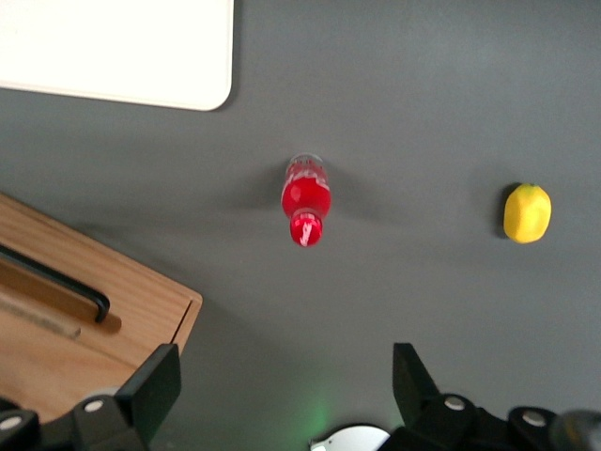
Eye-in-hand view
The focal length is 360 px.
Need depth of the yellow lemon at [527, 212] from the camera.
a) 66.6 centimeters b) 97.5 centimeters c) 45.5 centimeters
c
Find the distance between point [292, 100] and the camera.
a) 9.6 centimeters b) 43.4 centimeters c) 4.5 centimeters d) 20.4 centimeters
b
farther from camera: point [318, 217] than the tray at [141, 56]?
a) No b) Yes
a
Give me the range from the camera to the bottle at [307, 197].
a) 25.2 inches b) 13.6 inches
b
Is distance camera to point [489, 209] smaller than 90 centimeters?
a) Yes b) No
a
